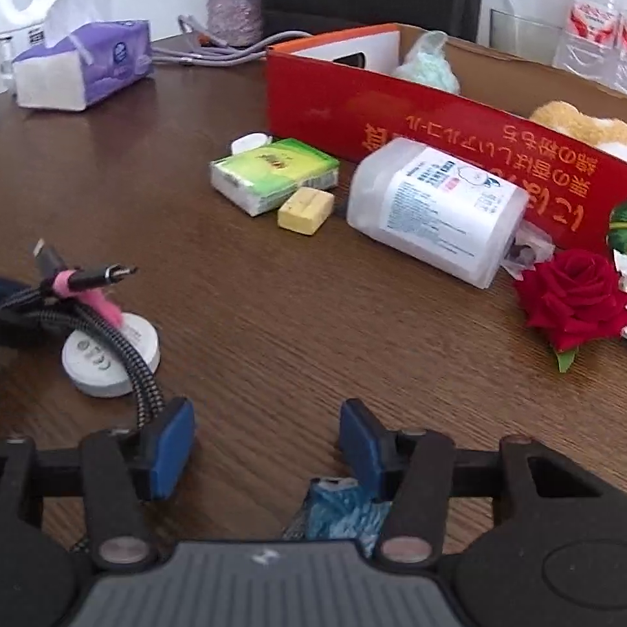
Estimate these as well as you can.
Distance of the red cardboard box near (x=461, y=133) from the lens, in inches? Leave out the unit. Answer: 10.3
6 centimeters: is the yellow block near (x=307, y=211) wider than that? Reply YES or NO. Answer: NO.
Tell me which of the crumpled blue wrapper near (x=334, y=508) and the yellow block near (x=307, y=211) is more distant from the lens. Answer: yellow block
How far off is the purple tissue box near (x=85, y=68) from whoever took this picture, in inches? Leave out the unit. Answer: 15.9
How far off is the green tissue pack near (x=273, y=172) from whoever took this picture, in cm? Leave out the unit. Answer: 27.7
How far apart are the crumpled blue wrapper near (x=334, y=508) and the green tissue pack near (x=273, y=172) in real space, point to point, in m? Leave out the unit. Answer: 0.201
